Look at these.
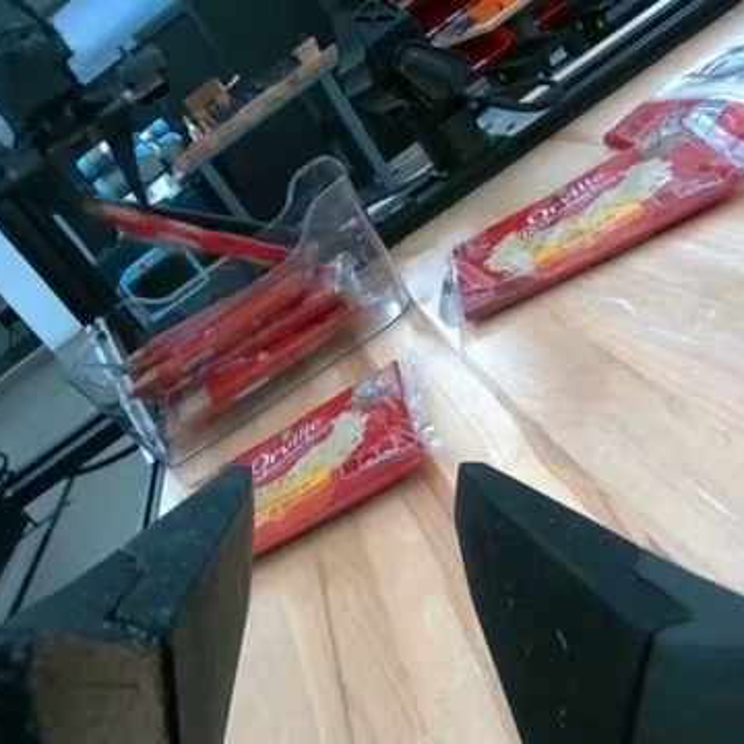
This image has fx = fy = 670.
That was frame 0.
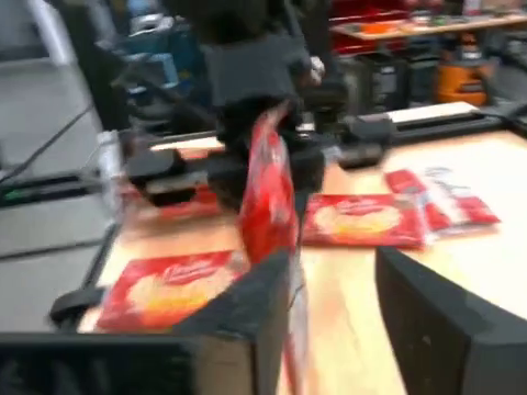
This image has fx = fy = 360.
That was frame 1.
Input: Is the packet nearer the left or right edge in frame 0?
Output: Right
